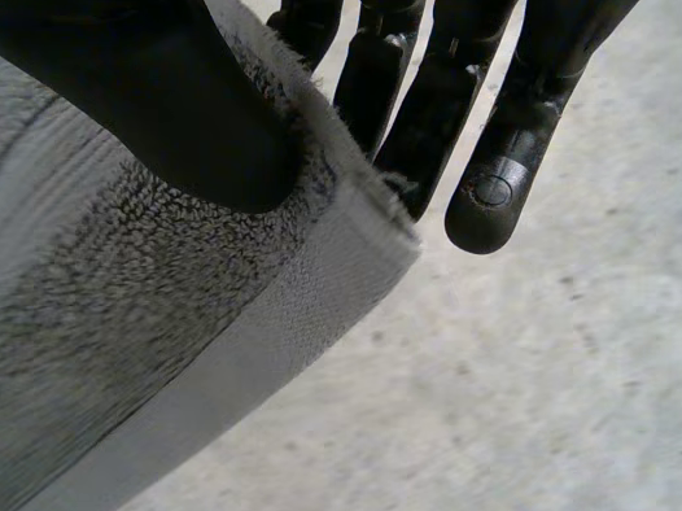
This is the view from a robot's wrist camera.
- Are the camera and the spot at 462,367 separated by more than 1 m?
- No.
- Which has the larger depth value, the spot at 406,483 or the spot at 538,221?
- The spot at 538,221.
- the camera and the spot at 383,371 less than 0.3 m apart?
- No.
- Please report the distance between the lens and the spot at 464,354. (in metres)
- 0.574 m.
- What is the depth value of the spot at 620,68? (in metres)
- 0.699 m.
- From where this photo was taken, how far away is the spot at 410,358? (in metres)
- 0.568 m.
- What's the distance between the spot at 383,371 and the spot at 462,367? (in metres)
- 0.088 m.
